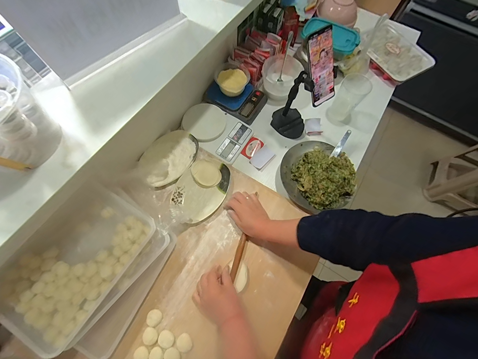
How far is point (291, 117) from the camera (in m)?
0.575
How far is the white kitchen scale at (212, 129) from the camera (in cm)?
69.4
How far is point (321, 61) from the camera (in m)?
0.490
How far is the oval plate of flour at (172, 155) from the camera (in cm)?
62.1
